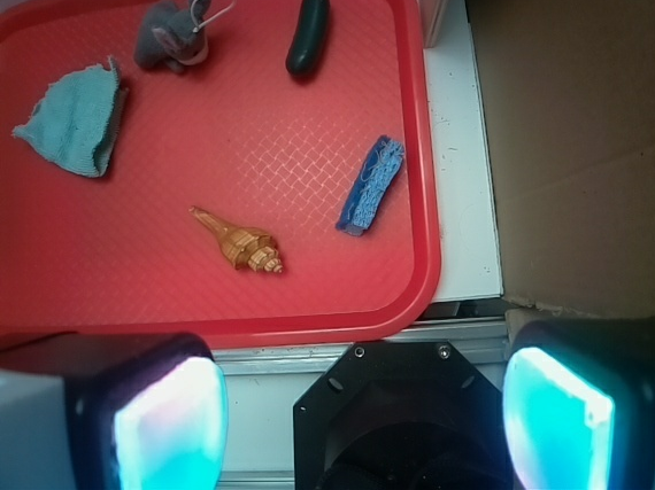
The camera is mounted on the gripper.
Quick one: depth of the sponge?
about 29.7 cm
Can you estimate how wide the sponge actually is?
about 2.5 cm
What is the longest measurement of the sponge?
about 8.2 cm
